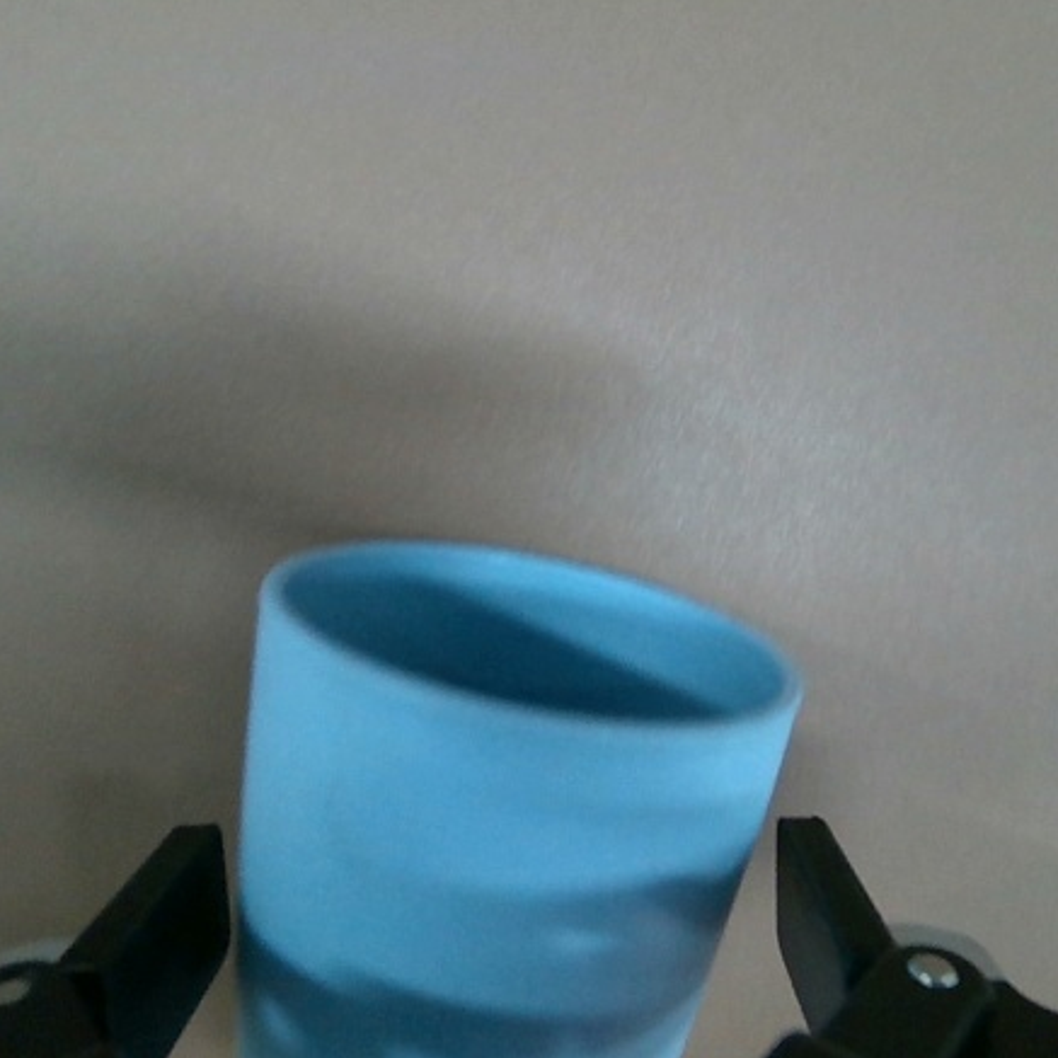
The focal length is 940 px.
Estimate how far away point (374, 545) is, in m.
0.160
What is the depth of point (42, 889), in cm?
17.0
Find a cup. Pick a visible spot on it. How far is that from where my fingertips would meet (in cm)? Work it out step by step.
Where the fingertips would meet: at (503, 841), depth ≈ 16.4 cm
Cup: at (514, 751), depth ≈ 10.6 cm
Forward = object depth - fingertip depth = 10.6 - 16.4 = -5.8 cm
Right of the fingertips ≈ 0.5 cm
Down from the fingertips ≈ -3.1 cm
Distance = √(forward² + right² + down²) = √((-5.8)² + 0.5² + (-3.1)²) = 6.6 cm
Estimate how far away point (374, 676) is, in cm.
10.8
